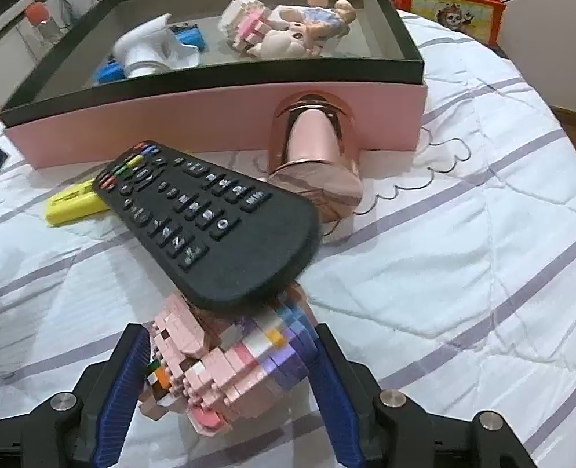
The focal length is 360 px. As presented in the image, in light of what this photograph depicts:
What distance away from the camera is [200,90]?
17.6 cm

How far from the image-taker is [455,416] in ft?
0.392

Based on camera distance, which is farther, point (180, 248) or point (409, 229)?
point (409, 229)

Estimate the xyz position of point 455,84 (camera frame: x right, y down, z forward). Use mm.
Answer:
(129, -110, 231)

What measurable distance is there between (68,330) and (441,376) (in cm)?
17.8

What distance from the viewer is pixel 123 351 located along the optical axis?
0.089m

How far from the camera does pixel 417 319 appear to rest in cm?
14.5

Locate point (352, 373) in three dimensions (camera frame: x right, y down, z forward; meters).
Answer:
(0.018, 0.035, 0.087)

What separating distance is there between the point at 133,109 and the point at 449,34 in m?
0.290

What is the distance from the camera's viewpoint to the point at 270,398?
0.314 feet

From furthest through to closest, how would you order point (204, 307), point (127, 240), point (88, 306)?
1. point (127, 240)
2. point (88, 306)
3. point (204, 307)

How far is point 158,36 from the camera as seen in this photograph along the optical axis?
0.216 metres

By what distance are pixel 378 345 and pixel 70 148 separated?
0.743 ft

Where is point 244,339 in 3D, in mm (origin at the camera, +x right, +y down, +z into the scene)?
(-11, 28, 93)

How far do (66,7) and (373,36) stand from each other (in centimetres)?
128.8

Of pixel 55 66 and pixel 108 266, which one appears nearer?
pixel 108 266

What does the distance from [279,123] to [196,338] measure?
0.117 m

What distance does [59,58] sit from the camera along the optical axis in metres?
0.241

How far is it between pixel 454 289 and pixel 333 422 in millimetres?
96

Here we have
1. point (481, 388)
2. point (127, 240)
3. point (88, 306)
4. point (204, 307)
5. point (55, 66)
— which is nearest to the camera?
point (204, 307)

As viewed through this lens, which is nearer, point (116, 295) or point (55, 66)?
point (116, 295)

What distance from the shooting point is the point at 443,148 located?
19.7cm

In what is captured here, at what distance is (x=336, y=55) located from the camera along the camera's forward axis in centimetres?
25.8
